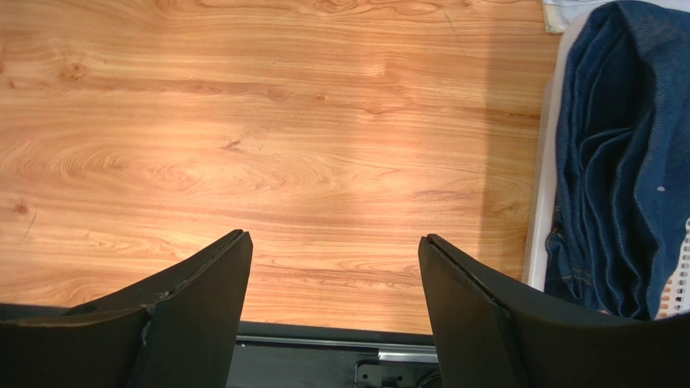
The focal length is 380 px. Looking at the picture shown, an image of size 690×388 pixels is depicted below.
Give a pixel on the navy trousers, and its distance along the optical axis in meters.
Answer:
(627, 162), 0.257 meters

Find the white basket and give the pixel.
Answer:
(539, 179)

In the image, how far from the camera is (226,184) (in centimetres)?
42.7

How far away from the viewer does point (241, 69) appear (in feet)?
1.36

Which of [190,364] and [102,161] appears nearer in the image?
[190,364]

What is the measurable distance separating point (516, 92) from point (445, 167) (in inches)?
4.38

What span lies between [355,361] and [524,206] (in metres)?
0.26

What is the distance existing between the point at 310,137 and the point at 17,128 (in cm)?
33.9

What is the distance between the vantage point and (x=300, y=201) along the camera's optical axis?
0.43 metres

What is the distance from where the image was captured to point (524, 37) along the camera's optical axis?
0.41 metres

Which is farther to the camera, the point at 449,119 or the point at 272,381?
the point at 272,381

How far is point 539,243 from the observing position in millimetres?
324

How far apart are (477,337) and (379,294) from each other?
36.0 cm

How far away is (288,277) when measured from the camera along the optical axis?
17.21 inches

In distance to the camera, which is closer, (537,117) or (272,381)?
(537,117)

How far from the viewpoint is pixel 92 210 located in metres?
0.43

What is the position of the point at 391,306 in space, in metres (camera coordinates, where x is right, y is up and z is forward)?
(0.053, -0.130, 0.439)

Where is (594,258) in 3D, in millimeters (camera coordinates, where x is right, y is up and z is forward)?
(183, -47, 280)

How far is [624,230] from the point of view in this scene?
26.6 cm
